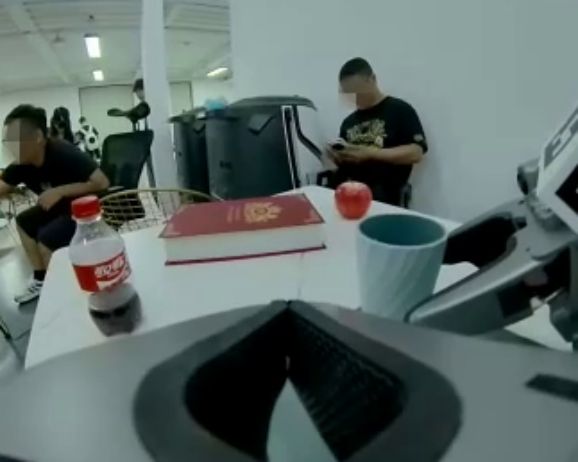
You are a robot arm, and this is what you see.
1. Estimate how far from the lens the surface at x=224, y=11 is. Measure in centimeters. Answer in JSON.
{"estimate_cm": 263.9}
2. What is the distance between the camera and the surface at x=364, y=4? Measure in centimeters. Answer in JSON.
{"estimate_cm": 119.5}
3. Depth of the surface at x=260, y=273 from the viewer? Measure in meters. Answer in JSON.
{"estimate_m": 0.413}
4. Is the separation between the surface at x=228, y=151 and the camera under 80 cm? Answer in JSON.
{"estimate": false}
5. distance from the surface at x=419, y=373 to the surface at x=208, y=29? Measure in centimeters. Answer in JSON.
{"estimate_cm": 445.4}
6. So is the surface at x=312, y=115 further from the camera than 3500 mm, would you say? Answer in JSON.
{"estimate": false}
